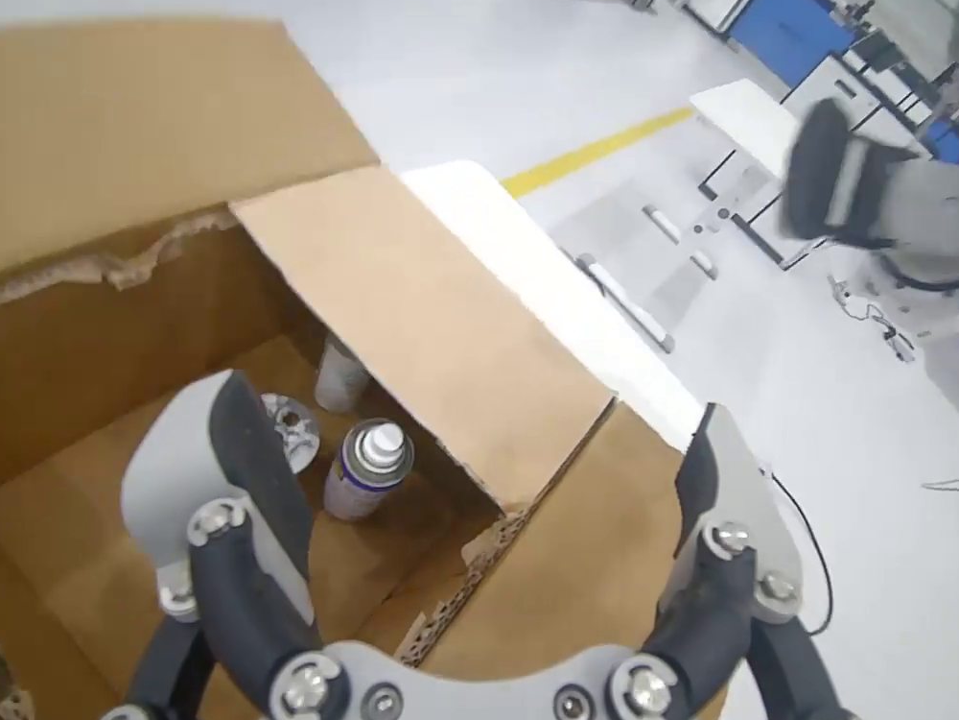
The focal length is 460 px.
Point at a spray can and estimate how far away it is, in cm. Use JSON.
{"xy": [365, 476], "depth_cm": 27.3}
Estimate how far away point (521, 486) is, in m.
0.250
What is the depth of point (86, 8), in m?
1.282
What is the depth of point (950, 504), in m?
2.077
